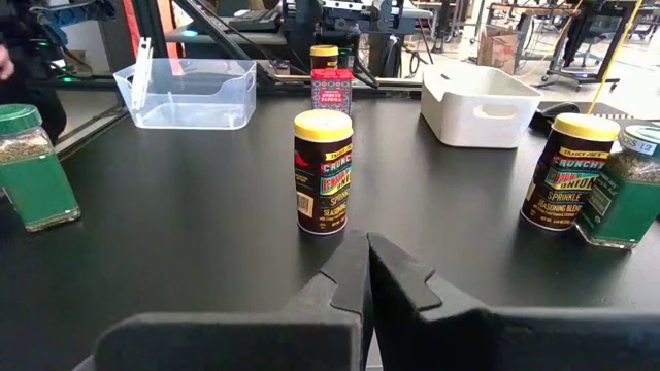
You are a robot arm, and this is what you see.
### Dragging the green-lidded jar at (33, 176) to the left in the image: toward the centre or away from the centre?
away from the centre

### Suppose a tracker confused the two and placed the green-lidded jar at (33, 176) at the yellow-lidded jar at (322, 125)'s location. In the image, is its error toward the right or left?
right

